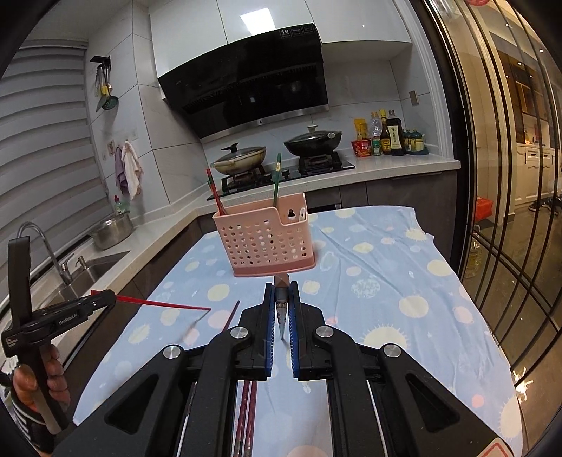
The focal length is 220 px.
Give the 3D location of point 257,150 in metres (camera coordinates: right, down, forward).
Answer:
(-0.134, -0.461, 1.108)

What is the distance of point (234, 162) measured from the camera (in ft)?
3.506

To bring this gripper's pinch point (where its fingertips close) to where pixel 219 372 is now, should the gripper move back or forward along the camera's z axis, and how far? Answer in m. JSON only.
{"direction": "back", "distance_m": 0.077}

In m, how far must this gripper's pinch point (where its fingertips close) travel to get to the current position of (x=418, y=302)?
0.268

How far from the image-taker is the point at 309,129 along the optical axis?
3.368ft

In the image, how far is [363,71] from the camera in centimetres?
108.0

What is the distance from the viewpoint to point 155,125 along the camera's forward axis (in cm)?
89.7

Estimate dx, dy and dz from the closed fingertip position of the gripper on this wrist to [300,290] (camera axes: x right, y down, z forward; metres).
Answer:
(0.032, 0.061, 0.261)

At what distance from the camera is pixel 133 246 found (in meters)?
0.705

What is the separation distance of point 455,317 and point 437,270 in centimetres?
11.7

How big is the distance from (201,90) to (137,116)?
376 mm

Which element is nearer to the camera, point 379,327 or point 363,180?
point 379,327

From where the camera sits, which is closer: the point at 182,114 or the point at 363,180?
the point at 363,180

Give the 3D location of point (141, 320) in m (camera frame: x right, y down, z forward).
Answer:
(-0.315, 0.187, 0.385)

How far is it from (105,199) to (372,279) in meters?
1.424

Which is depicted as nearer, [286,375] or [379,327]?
[286,375]

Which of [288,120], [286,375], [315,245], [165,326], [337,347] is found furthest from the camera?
[288,120]

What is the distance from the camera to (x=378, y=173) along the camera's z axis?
836mm

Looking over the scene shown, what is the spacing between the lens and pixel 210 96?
1.008 metres

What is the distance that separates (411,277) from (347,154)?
118.8 cm

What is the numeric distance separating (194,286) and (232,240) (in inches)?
6.05

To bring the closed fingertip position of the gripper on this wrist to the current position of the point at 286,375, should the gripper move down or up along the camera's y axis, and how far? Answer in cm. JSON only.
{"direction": "down", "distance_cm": 14.1}

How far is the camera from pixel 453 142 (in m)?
0.755

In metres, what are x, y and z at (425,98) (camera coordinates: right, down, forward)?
(0.781, -0.751, 0.814)

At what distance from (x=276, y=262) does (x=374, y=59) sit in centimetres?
151.0

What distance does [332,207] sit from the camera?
3.082 ft

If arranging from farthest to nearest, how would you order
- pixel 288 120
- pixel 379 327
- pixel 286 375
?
pixel 288 120 > pixel 379 327 > pixel 286 375
